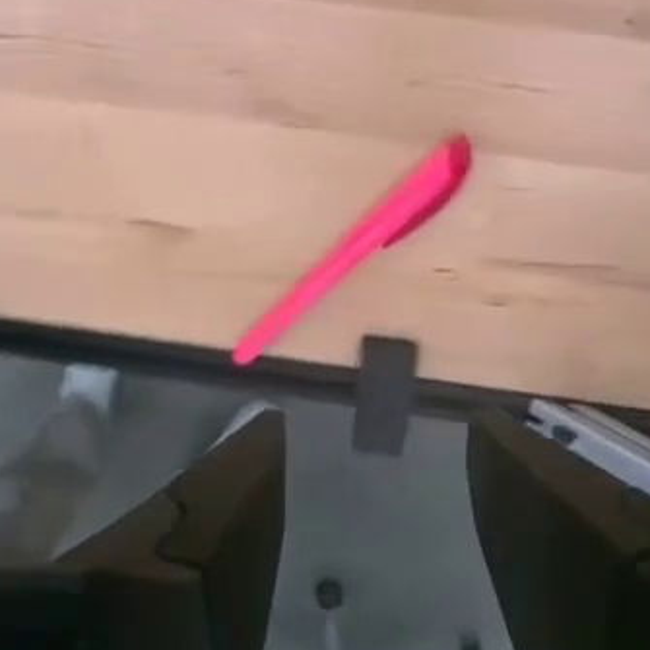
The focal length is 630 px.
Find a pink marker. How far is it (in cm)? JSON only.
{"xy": [356, 247], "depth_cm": 26.7}
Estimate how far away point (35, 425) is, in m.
0.334
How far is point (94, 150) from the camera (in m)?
0.264
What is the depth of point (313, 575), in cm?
35.8
